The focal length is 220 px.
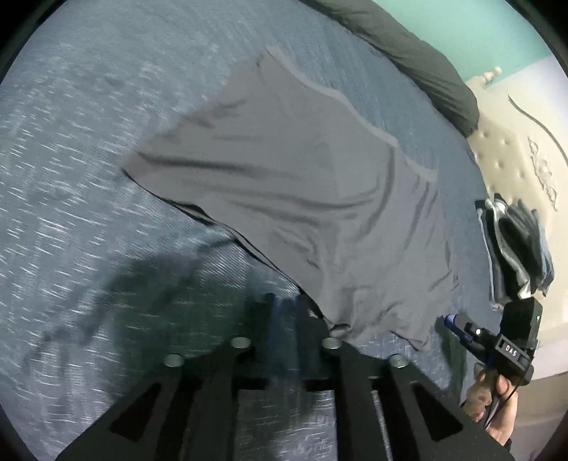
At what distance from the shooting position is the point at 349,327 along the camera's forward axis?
5.35 inches

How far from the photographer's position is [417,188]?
0.819 feet

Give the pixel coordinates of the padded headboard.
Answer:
[508, 156]

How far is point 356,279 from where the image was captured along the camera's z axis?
14.7 cm

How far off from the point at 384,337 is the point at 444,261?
0.179 meters

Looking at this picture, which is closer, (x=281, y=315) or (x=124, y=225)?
(x=124, y=225)

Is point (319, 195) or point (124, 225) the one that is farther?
point (319, 195)

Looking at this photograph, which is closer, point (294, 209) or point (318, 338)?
point (318, 338)

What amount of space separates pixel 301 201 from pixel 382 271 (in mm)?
88

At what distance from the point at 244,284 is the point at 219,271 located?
0.014m

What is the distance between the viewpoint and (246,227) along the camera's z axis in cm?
11.3

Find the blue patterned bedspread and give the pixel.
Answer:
(71, 213)

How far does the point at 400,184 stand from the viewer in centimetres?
22.1

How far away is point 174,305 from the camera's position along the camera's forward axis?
0.088 meters

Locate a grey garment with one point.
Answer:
[302,199]

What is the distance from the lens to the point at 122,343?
2.77 inches

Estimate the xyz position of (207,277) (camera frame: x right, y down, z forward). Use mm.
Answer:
(-36, 17, 99)

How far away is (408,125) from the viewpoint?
326mm

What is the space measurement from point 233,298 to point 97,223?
7.7 cm

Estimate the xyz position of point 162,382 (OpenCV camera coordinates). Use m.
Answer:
(-0.039, 0.046, 0.052)
